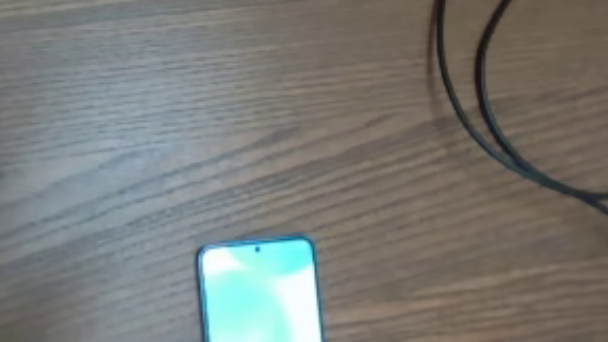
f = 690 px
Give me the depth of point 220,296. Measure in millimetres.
~417 millimetres
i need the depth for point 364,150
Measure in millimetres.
~472 millimetres
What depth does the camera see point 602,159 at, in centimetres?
~54.6 centimetres
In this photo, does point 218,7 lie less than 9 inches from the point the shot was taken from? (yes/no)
no
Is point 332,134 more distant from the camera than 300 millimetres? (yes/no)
yes
